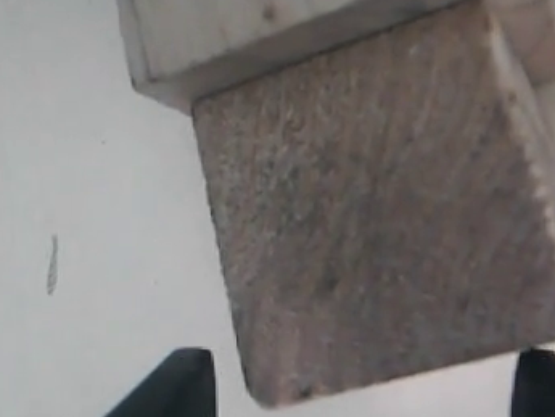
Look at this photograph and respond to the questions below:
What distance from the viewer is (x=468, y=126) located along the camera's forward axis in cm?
10.0

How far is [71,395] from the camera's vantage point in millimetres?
189

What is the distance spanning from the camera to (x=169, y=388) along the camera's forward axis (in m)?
0.103

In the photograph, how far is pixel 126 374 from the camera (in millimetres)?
184

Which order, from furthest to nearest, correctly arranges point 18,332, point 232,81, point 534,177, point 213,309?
point 18,332 → point 213,309 → point 232,81 → point 534,177

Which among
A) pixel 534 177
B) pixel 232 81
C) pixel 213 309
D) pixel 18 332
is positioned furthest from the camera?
pixel 18 332

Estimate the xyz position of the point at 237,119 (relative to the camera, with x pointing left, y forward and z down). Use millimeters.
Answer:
(6, 115, -13)

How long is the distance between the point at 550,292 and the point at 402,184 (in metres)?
0.023

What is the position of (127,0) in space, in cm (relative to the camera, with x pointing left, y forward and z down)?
(2.2, 11.9, -3.0)

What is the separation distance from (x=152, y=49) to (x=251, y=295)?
0.125ft

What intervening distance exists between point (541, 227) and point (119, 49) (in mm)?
130

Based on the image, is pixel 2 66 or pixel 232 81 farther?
pixel 2 66

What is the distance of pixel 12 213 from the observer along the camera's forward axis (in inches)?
8.05

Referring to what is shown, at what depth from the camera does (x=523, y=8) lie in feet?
0.364

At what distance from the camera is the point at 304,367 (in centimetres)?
10.5

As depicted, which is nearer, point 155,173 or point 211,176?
point 211,176

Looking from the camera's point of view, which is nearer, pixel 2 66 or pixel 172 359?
pixel 172 359

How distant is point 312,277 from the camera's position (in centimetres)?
10.6

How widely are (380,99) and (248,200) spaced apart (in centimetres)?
2.3

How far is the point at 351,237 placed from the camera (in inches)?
4.12

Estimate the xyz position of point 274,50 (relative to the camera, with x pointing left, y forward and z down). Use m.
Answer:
(0.000, 0.111, -0.022)

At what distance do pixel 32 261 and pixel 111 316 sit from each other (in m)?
0.027
